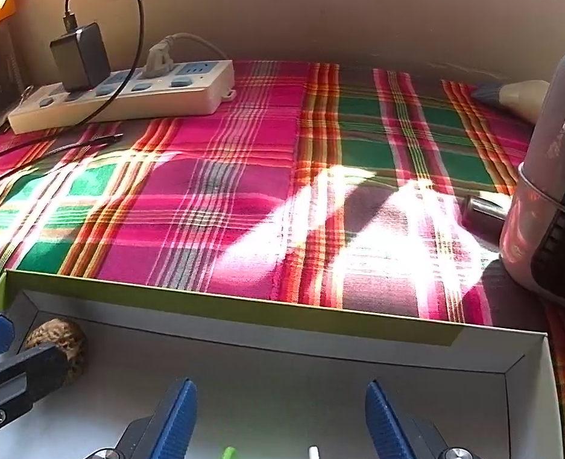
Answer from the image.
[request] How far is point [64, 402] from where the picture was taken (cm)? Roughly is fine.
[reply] 13 centimetres.
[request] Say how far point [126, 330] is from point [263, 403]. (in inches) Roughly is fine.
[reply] 3 inches.
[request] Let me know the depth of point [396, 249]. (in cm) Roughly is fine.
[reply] 19 centimetres.
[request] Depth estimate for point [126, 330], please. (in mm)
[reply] 155 millimetres.
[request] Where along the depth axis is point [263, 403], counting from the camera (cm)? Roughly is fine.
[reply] 13 centimetres.
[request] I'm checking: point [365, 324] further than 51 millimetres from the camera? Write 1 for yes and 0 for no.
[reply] 1
